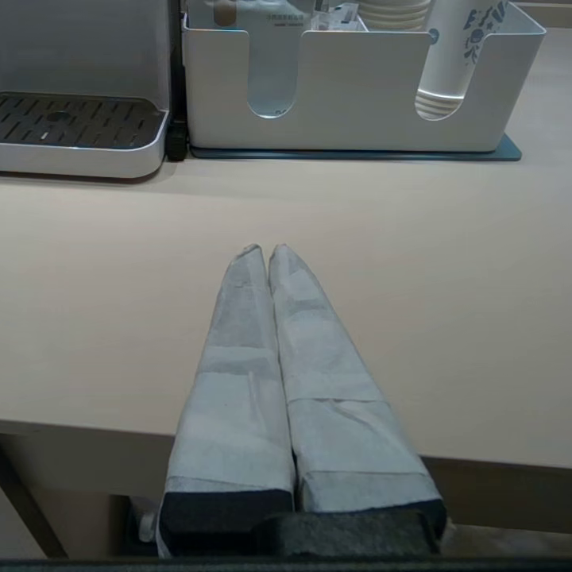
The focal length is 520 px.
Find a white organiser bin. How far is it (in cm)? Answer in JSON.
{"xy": [353, 114], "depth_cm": 43.5}
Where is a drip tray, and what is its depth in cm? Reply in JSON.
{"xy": [89, 136], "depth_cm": 42.3}
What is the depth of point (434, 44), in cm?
41.5
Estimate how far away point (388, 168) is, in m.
0.448
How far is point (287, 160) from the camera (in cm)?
45.7
